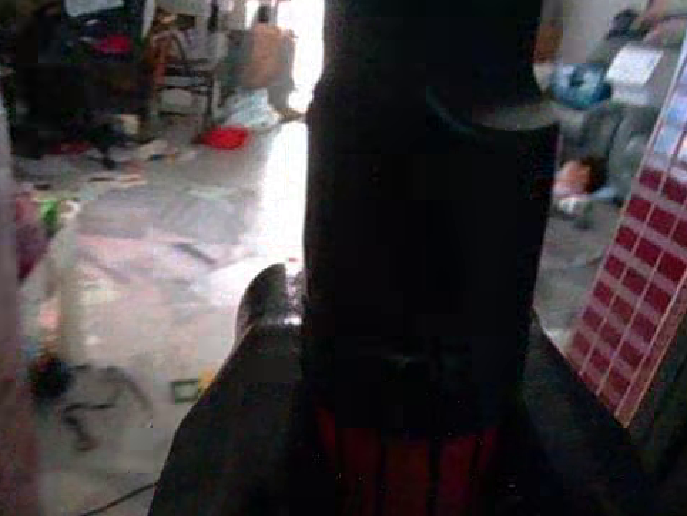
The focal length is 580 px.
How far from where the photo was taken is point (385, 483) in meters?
0.061

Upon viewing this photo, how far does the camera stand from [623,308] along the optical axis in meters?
0.886

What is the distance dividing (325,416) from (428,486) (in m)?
0.013

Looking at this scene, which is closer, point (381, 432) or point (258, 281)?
point (381, 432)

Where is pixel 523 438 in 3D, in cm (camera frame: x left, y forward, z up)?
(-1.8, 6.0, -1.9)

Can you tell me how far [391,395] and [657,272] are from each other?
88.7 centimetres

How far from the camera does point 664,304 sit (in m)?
0.814

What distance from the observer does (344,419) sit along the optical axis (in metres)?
0.060

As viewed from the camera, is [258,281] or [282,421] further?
[258,281]

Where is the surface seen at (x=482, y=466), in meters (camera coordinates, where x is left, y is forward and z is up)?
(-0.015, 0.062, -0.022)

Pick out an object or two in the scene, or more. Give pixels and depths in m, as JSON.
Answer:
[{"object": "red handle", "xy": [399, 495], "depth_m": 0.062}]

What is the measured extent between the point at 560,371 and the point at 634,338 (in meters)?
0.896

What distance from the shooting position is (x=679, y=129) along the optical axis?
2.668 ft

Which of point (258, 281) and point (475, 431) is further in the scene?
point (258, 281)

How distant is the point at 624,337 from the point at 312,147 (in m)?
0.930

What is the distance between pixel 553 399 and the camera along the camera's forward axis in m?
0.062

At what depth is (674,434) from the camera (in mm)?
894

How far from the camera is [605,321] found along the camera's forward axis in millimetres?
921
